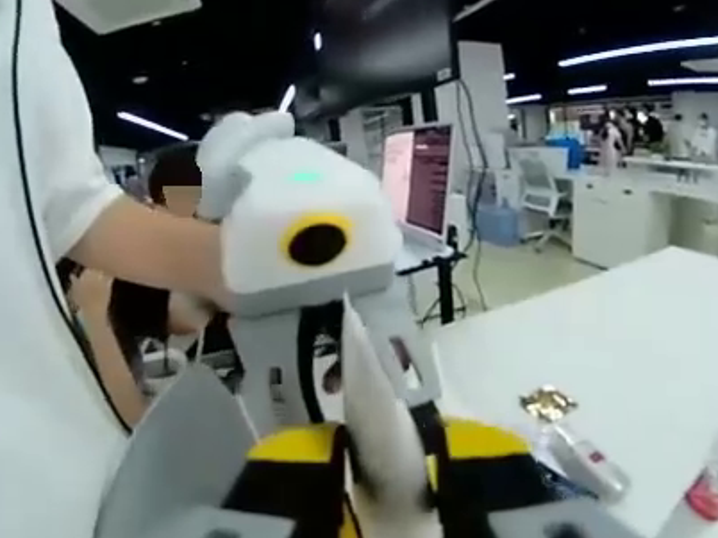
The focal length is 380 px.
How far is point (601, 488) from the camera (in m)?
0.271
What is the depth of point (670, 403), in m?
0.369
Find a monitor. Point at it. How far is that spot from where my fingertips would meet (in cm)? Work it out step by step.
Where the fingertips would meet: at (422, 407), depth ~ 12.8 cm
Monitor: at (417, 152), depth ~ 77.2 cm
Forward = object depth - fingertip depth = 77.2 - 12.8 = 64.4 cm
Right of the fingertips ~ 4.3 cm
Down from the fingertips ~ -26.9 cm
Straight-line distance = sqrt(forward**2 + right**2 + down**2) = sqrt(64.4**2 + 4.3**2 + (-26.9)**2) = 69.9 cm
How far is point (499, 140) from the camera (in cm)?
396.6
